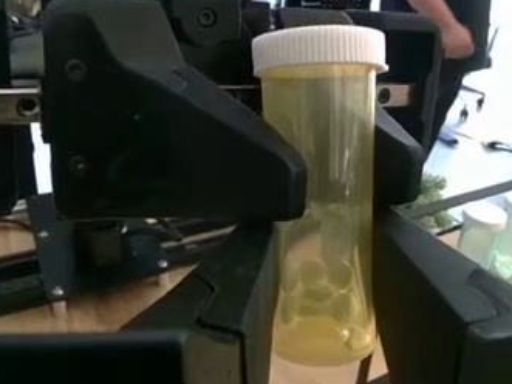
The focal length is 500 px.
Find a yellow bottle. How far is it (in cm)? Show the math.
Location: (316, 62)
Edges: (318, 27), (318, 364)
Apparent span = 364 − 27 = 337 px
True span ≈ 6.6 cm
Depth = focal length × true span / apparent span = 500 × 6.6 / 337 = 9.8 cm
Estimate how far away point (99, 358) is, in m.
0.035
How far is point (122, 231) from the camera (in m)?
0.552
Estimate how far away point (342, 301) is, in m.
0.099
